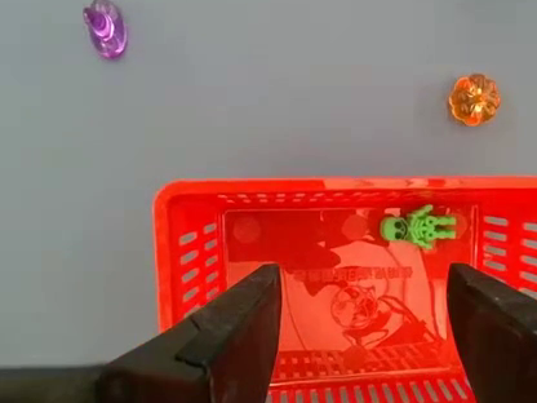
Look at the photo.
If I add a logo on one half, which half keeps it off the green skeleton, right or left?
Left
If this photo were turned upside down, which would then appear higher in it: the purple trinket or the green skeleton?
The green skeleton
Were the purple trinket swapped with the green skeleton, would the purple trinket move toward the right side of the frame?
Yes
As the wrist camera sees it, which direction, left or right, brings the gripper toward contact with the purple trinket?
Left
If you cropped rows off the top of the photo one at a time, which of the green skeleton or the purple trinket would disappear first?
The purple trinket
